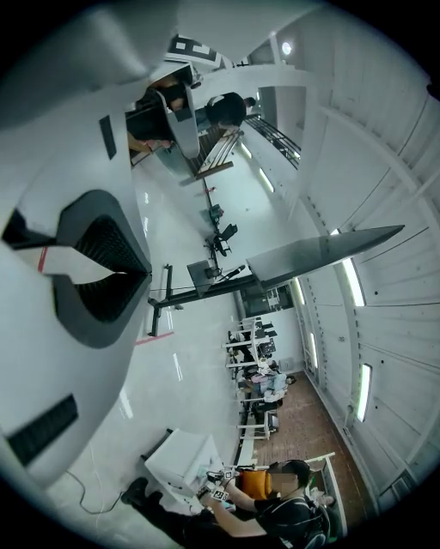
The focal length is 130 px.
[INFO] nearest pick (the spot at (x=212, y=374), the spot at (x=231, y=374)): The spot at (x=212, y=374).
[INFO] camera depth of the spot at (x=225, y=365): 2.63 metres.
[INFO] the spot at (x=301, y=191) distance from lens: 2.34 metres.
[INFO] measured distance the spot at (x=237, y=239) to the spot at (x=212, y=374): 3.67 metres.
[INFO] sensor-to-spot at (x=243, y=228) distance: 4.09 metres.
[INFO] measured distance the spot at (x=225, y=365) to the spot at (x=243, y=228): 3.99 metres.
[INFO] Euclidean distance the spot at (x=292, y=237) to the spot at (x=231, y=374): 4.29 metres.
